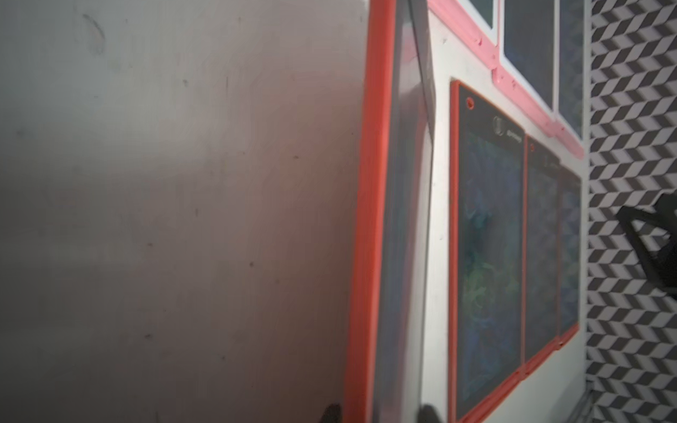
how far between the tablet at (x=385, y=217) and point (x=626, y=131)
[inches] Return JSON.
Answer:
{"estimate_in": 32.1}
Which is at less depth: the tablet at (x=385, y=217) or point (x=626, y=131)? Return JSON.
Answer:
{"estimate": "tablet at (x=385, y=217)"}
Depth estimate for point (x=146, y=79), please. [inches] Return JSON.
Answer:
{"estimate_in": 4.2}
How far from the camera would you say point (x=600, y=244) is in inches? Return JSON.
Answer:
{"estimate_in": 27.5}
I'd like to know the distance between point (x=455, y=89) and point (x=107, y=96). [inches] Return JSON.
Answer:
{"estimate_in": 9.0}
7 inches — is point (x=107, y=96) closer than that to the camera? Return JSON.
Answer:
{"estimate": true}
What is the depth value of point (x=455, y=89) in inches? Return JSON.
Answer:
{"estimate_in": 10.4}
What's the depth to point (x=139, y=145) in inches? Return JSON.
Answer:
{"estimate_in": 4.2}
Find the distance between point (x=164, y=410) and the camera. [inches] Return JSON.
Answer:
{"estimate_in": 4.3}
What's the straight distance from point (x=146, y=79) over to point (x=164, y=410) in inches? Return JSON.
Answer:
{"estimate_in": 3.6}
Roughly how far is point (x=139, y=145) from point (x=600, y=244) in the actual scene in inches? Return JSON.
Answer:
{"estimate_in": 32.5}
